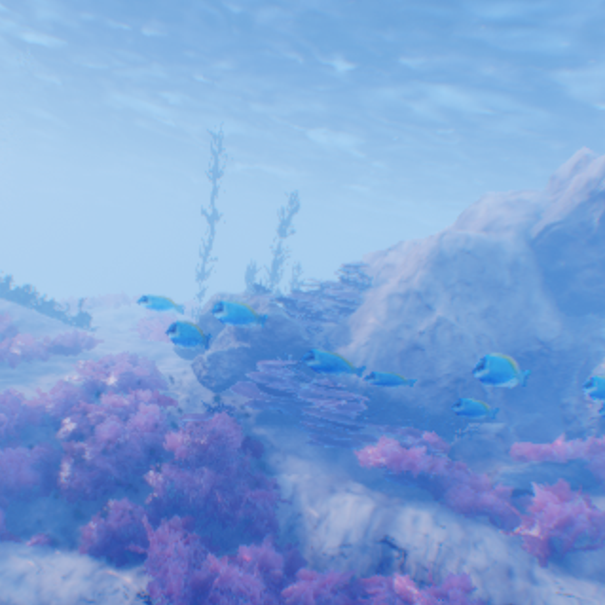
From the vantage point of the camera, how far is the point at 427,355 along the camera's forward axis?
13.3m

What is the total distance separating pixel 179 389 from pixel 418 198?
37878 millimetres

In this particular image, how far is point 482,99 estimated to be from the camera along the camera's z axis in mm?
26073

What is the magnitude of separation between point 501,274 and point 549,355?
6.99ft

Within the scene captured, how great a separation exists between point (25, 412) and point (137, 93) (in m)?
24.1

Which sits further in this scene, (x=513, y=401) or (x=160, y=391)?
(x=513, y=401)

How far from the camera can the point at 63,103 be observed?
3520cm

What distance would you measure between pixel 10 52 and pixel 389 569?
28232 millimetres

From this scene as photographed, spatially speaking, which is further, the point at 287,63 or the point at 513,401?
the point at 287,63

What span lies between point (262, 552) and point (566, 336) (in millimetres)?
9082

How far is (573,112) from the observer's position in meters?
26.3

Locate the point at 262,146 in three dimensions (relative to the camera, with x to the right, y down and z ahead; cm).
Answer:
(-276, -926, 3899)

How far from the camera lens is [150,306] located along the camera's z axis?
29.9ft

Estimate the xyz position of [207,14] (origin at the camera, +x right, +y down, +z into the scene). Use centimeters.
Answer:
(-334, -936, 2133)

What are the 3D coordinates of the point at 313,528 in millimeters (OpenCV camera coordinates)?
(155, 3566, 9270)

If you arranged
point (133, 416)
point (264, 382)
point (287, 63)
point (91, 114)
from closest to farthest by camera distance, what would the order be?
point (133, 416) → point (264, 382) → point (287, 63) → point (91, 114)

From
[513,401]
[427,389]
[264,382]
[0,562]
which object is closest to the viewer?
[0,562]

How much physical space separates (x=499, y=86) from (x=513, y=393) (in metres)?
14.0

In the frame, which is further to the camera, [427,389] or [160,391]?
[427,389]

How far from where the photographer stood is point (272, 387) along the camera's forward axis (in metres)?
11.8

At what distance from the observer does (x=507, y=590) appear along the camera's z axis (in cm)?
826

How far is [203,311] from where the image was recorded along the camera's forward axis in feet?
54.6

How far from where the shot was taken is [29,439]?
10.8m
